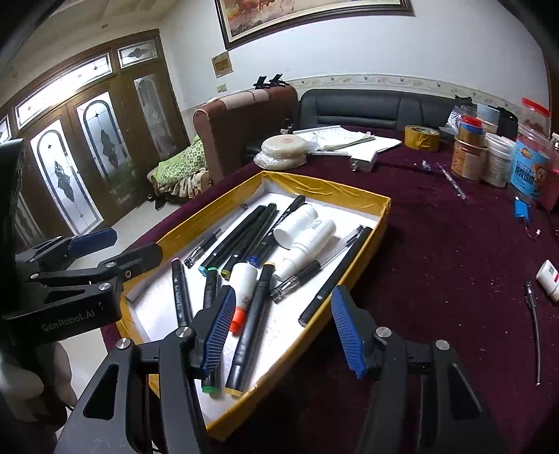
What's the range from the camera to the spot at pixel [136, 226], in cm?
214.3 centimetres
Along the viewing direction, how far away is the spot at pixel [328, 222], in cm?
25.0 centimetres
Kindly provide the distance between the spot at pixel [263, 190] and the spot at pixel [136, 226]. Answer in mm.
2442 millimetres
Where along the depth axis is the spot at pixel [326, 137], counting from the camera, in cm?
56.6 centimetres
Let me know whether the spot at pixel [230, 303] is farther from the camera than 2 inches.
yes
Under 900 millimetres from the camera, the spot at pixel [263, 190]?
yes
